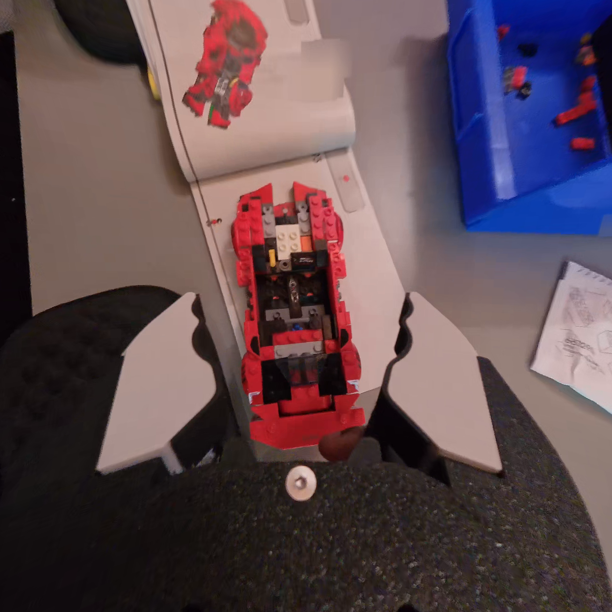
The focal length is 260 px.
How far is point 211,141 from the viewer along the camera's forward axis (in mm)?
172

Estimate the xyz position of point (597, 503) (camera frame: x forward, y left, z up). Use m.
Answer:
(0.180, -0.205, -0.139)

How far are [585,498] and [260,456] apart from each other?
0.753 ft

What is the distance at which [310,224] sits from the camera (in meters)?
0.175

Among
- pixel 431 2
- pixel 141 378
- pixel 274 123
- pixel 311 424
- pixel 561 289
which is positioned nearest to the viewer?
pixel 141 378

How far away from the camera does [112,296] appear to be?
0.534ft

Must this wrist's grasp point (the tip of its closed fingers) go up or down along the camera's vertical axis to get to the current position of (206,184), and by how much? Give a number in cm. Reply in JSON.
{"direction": "up", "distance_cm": 8.1}

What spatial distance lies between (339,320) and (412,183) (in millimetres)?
133

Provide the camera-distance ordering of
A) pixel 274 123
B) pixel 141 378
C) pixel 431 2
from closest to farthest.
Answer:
pixel 141 378
pixel 274 123
pixel 431 2

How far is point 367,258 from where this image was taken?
0.193m

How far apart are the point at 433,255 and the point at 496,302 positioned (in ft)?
0.193

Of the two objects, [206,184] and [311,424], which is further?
[206,184]

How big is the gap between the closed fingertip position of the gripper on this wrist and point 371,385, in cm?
8.9

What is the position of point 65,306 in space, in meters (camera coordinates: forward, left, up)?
(0.161, 0.151, 0.000)

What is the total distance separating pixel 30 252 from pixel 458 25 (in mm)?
338

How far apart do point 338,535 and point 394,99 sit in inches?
10.99

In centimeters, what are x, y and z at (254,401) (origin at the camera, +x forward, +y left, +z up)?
(14.6, 2.9, -5.4)

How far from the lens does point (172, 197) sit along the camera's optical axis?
0.621 feet

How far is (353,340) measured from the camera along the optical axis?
184 mm

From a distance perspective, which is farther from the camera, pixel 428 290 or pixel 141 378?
pixel 428 290

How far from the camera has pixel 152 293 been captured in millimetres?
166

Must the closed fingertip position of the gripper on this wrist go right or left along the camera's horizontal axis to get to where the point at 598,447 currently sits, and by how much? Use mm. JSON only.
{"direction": "right", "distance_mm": 213}

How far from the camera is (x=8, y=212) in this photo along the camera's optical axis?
6.76 inches

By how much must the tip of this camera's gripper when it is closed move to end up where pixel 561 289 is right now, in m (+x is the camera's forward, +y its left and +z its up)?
(0.055, -0.200, 0.003)

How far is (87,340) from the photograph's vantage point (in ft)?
0.510

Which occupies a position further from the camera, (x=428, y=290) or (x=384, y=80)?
(x=384, y=80)

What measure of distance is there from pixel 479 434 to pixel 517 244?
0.206 metres
